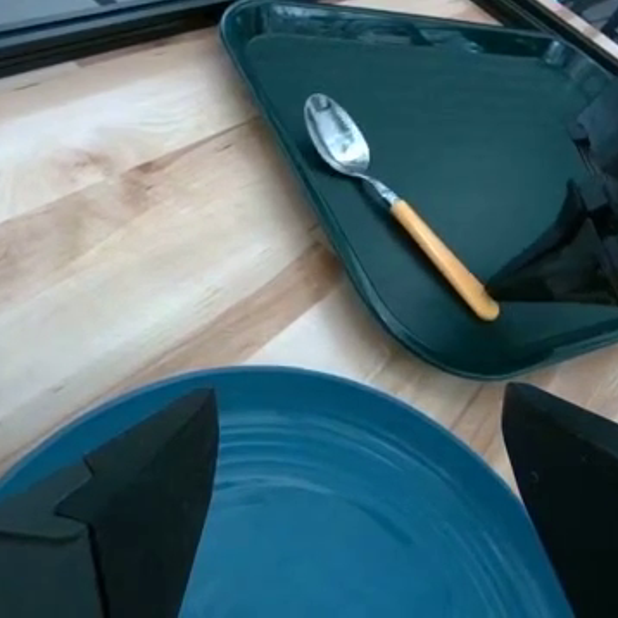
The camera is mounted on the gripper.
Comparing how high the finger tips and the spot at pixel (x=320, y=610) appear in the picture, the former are higher.
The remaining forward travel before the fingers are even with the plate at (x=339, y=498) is 0.11 m.
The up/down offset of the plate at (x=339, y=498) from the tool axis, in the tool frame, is 0.11 m down.
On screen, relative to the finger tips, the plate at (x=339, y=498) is lower.
